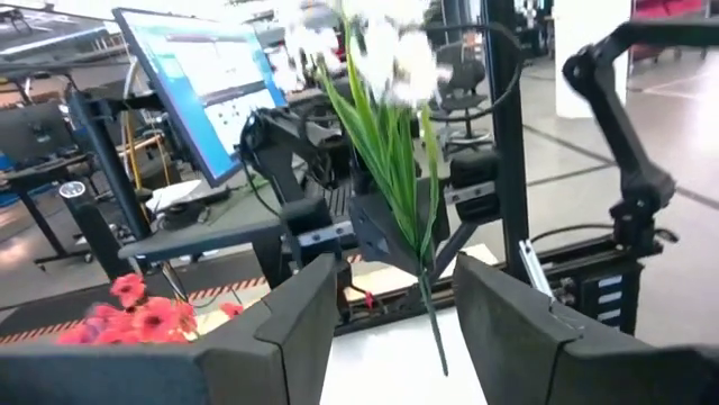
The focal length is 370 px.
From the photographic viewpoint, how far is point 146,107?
0.984m

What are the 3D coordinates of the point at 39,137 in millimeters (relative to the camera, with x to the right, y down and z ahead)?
(-3017, -638, 3364)

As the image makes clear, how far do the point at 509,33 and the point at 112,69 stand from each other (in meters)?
5.464

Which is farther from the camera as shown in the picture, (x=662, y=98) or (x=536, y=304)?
(x=662, y=98)

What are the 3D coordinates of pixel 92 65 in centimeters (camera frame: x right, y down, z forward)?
(-334.9, -173.8, 446.2)

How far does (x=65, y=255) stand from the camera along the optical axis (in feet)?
12.064

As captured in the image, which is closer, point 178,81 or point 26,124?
point 178,81

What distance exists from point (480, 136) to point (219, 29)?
11.650ft

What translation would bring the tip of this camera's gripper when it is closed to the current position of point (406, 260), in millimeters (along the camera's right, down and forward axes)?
(19, 18, 140)

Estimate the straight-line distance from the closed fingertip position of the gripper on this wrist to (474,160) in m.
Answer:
0.217

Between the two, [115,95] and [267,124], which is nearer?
[267,124]

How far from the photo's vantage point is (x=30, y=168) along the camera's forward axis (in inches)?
137.02

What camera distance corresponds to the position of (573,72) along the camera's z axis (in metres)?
0.648

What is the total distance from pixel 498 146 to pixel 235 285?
8.035 feet

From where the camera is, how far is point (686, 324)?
4.944ft

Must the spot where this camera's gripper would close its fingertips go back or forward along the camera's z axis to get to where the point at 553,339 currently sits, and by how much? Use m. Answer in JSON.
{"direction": "back", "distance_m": 0.050}

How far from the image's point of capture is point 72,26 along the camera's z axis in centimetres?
432.1

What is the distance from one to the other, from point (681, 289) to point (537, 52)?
16.478 ft

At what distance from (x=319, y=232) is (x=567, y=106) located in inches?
187.38

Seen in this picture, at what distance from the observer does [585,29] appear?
148.67 inches

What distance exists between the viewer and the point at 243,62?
121.6 centimetres

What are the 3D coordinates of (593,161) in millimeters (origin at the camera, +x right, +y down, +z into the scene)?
(1999, -387, 3126)

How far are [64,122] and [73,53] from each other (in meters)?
1.615

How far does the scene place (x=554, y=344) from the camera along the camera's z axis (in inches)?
2.32

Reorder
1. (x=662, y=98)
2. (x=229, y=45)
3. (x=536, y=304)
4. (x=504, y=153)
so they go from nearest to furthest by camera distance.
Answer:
(x=536, y=304) < (x=504, y=153) < (x=229, y=45) < (x=662, y=98)

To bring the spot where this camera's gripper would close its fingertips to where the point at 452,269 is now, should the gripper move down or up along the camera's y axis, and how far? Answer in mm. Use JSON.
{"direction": "down", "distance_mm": 115}

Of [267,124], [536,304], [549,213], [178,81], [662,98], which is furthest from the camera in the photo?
[662,98]
